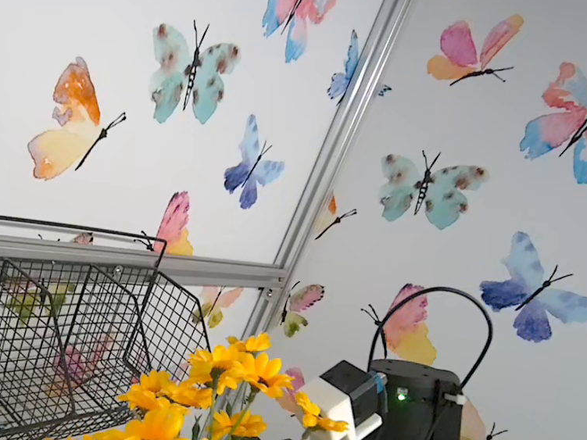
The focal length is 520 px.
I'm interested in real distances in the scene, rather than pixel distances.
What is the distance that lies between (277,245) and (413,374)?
0.559 meters

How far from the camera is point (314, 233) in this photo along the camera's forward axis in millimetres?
988

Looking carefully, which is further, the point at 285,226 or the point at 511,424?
the point at 285,226

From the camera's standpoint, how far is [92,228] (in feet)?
1.754

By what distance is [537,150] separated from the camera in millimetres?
853

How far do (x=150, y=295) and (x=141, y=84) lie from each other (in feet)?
0.837

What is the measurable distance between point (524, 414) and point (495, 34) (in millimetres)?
500

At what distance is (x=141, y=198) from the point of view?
63.2 centimetres

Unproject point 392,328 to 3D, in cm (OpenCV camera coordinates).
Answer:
(14.8, 16.7, 90.7)

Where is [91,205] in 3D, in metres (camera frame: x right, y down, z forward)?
(-0.226, -0.019, 0.568)

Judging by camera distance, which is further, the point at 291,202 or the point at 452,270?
the point at 291,202

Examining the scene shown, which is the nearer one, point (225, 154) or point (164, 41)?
point (164, 41)

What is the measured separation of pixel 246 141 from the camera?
77.9 cm

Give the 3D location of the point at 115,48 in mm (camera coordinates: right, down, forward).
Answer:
(-181, -162, 532)

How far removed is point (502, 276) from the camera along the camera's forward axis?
85.0 centimetres

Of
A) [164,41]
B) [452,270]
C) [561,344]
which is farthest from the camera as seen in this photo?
[452,270]

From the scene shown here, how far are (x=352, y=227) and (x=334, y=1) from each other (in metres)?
0.323

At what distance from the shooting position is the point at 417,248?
35.69 inches

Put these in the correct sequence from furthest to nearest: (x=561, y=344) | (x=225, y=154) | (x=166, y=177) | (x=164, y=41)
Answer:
(x=561, y=344) → (x=225, y=154) → (x=166, y=177) → (x=164, y=41)

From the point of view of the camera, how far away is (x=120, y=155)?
58.4 centimetres

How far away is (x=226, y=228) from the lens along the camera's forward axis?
0.810 m

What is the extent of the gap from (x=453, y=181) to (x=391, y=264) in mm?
141

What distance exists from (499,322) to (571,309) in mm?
81
